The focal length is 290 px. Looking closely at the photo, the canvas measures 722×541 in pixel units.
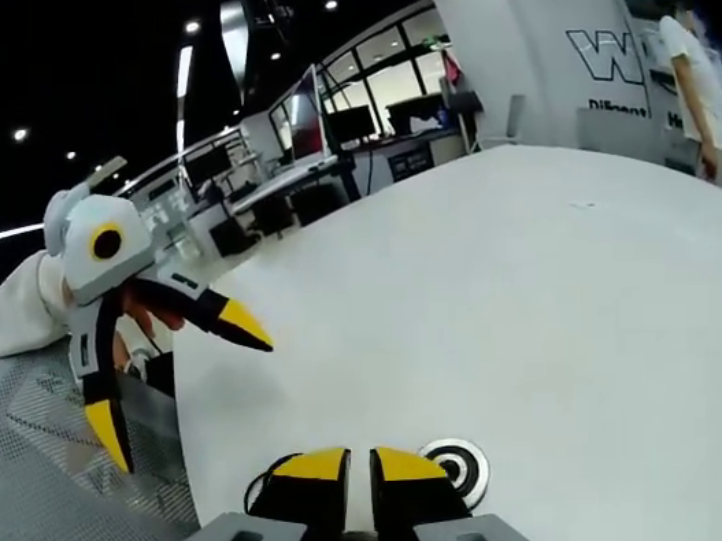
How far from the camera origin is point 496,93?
1648mm

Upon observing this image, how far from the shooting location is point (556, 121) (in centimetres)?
134.7

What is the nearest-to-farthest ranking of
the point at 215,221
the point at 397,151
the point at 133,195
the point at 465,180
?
the point at 465,180 → the point at 397,151 → the point at 215,221 → the point at 133,195

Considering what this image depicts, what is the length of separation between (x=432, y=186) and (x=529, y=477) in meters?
0.557

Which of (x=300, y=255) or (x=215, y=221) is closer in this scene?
(x=300, y=255)

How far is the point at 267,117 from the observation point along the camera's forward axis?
405.6 centimetres

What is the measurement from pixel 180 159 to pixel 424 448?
485.4 centimetres

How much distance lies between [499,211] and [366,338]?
27.8cm

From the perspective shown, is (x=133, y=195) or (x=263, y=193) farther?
(x=133, y=195)

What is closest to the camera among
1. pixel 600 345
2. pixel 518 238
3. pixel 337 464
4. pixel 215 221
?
pixel 337 464

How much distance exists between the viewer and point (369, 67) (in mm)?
3112

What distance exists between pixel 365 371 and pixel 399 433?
62mm

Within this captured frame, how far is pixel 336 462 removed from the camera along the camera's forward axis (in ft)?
0.268

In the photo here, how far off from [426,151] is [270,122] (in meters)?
3.196

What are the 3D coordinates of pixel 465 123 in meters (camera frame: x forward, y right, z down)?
(1.990, 0.809, -1.182)

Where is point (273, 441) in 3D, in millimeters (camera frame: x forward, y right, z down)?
(174, -63, 120)

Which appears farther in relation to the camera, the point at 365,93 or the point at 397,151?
the point at 365,93

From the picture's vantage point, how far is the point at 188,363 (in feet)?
0.977

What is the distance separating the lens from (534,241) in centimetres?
28.3

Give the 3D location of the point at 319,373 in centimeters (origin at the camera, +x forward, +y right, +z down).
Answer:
(22.2, -3.3, 8.2)

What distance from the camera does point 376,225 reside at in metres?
0.474

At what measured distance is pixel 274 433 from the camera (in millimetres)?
181

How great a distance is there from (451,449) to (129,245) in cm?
24.1
